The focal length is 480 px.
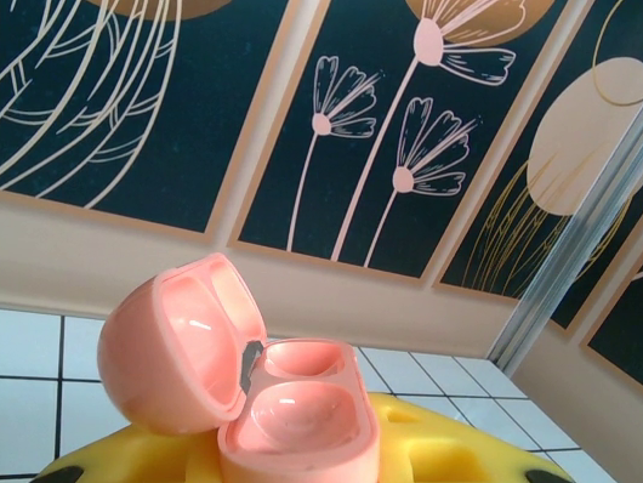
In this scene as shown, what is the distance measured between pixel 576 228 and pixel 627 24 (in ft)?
1.041

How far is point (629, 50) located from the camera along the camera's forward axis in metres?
0.710

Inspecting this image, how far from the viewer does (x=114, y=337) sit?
0.060 meters

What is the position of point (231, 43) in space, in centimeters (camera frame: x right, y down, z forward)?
(-9.1, -20.0, 47.8)

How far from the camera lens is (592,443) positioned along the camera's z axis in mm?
767

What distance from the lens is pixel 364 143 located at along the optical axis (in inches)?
23.50

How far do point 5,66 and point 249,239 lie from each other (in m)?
0.305

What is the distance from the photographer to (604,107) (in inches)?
29.27

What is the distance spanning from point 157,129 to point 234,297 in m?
0.432

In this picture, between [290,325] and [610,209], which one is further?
[610,209]

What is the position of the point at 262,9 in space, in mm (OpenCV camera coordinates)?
(-59, -233, 476)

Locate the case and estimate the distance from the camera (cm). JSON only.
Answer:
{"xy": [295, 413], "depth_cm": 7.3}

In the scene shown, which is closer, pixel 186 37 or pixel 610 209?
pixel 186 37

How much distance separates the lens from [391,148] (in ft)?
2.022

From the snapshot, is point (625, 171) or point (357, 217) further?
point (625, 171)

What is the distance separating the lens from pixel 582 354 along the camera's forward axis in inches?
31.99

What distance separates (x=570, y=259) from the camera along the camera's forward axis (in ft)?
2.763

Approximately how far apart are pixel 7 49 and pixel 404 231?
0.511 meters
